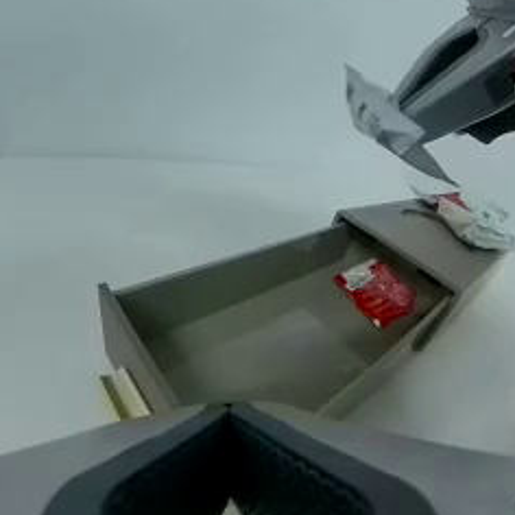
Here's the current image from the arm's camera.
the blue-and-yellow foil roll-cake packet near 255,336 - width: No blue-and-yellow foil roll-cake packet in this image
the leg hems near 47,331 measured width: Can't see any leg hems
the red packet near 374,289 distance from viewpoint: 0.261 metres
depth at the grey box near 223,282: 0.215 metres
